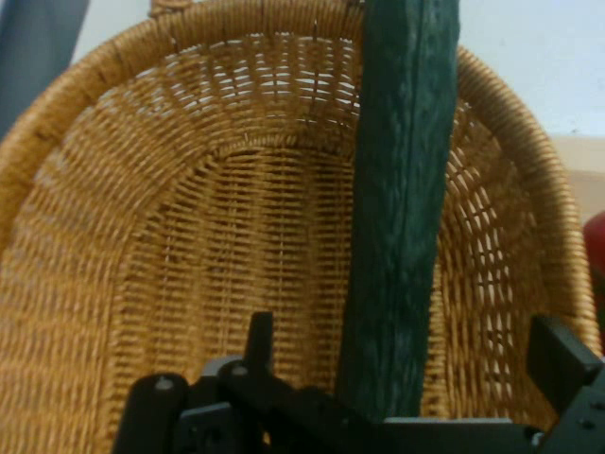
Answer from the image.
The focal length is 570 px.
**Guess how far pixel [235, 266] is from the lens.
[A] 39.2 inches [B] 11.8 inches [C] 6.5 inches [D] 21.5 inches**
B

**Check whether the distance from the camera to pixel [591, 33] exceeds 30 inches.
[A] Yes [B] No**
B

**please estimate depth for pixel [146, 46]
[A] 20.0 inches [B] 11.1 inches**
B

